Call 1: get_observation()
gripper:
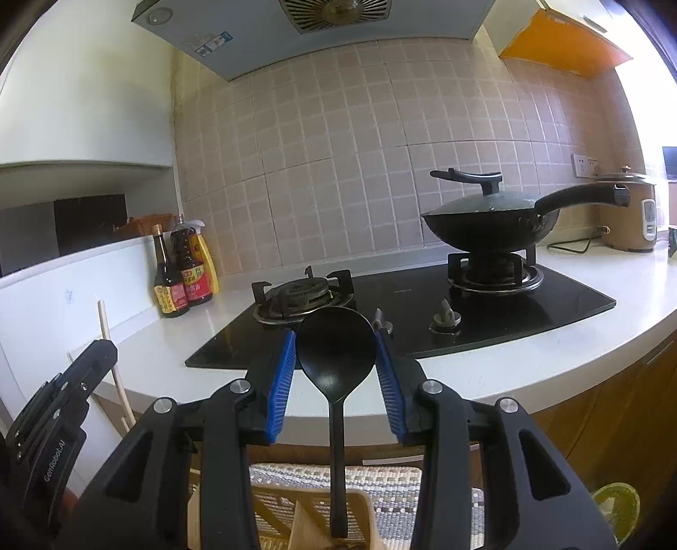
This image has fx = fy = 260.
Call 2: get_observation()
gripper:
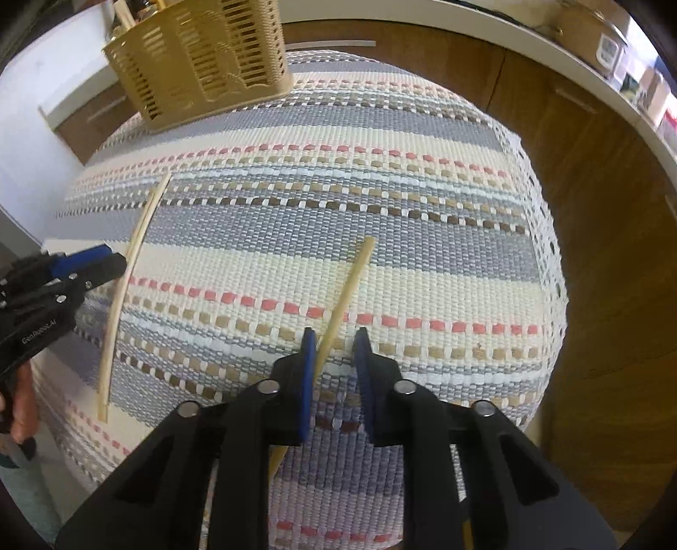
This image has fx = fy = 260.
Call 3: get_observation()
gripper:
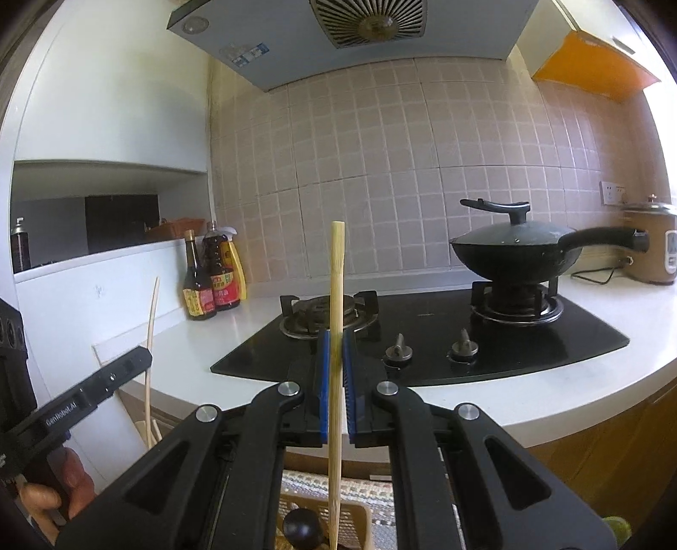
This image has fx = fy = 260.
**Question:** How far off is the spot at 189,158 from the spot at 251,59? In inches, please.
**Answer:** 16.3 in

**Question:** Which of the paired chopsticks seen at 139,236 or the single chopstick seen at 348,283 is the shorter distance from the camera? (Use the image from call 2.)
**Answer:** the single chopstick

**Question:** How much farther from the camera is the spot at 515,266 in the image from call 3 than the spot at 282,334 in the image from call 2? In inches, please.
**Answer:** 9.1 in

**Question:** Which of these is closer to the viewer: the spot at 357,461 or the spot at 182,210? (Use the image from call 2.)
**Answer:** the spot at 357,461

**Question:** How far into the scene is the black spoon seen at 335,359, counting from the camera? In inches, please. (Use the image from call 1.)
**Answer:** 4.6 in

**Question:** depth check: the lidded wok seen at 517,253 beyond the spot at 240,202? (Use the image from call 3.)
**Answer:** nope

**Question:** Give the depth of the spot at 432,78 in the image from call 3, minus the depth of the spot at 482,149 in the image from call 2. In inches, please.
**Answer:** 17.4 in

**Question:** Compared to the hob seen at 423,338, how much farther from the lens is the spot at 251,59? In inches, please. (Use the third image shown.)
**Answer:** 5.0 in

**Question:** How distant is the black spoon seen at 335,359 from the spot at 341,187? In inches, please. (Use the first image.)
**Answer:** 27.6 in

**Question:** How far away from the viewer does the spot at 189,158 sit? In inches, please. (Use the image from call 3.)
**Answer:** 30.1 in

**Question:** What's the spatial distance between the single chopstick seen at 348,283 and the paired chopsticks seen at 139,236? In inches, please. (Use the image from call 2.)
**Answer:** 6.9 in

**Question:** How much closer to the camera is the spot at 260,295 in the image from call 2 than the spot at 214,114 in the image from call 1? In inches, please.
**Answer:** 22.9 in

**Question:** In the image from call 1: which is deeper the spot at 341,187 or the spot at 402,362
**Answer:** the spot at 341,187

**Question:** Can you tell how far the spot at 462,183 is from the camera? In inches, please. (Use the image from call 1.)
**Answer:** 27.3 in

